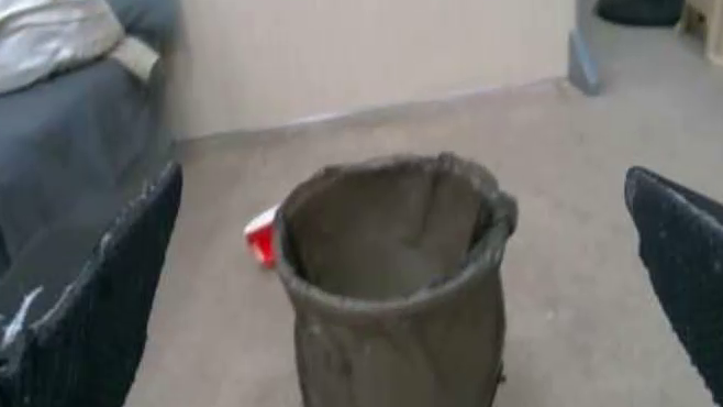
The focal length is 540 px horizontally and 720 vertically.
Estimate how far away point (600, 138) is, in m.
1.25
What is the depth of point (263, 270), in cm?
105.2
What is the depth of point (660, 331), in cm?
77.3
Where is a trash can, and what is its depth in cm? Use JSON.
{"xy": [388, 244], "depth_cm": 70.3}
